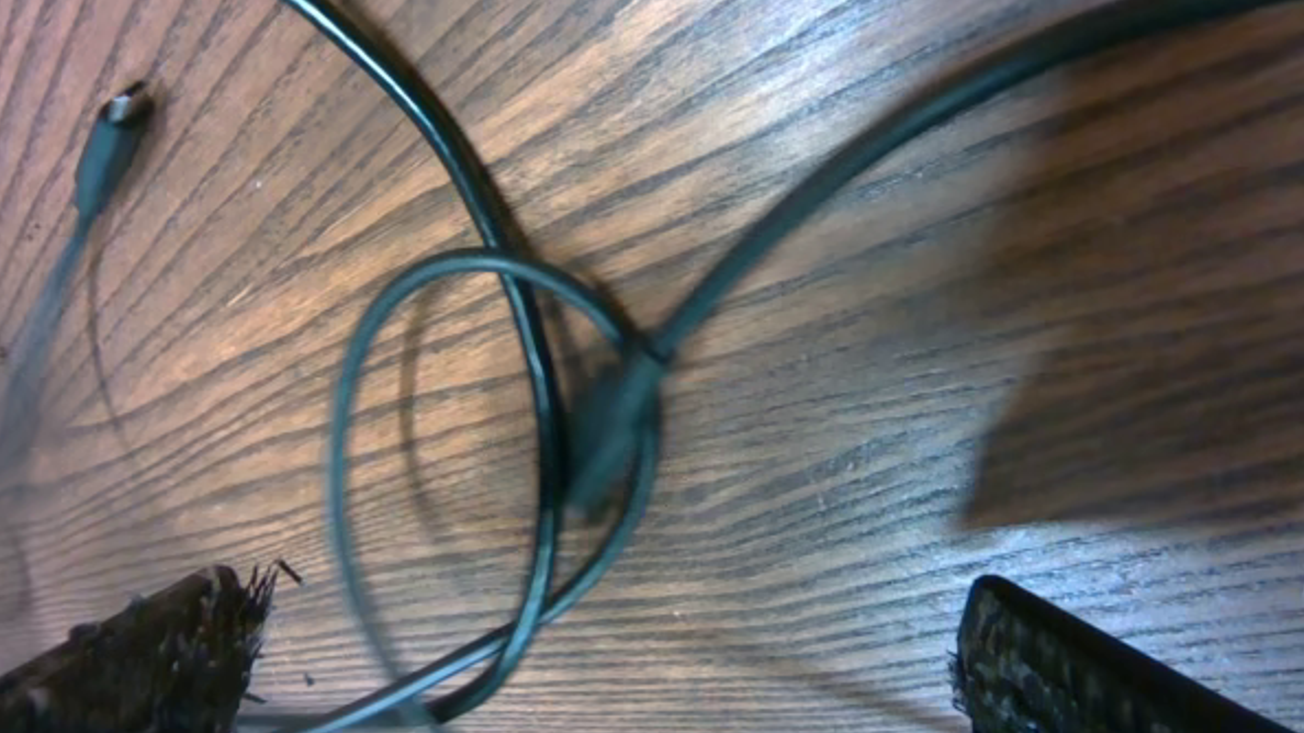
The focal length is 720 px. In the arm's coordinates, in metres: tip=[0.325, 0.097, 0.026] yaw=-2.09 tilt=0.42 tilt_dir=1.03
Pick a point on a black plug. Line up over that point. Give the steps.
Black plug: at (124, 117)
Where the gripper would land: (702, 470)
Error right in the image ~ -0.134 m
Error up in the image ~ 0.053 m
Image right, in the arm's axes = (cos(yaw), sin(yaw)) = (cos(-2.09), sin(-2.09)) = (-0.496, -0.868)
Image up, in the arm's axes = (-sin(yaw), cos(yaw)) = (0.868, -0.496)
Move = error right * image right + error up * image up = -0.134 * (-0.496, -0.868) + 0.053 * (0.868, -0.496) = (0.112, 0.090) m
Target = tip + move = (0.325, 0.097) + (0.112, 0.090) = (0.437, 0.187) m
Length of the move = sqrt(0.112**2 + 0.090**2) = 0.144 m
Lined up before moving (within 0.02 m)? 0.144 >= 0.02, so no
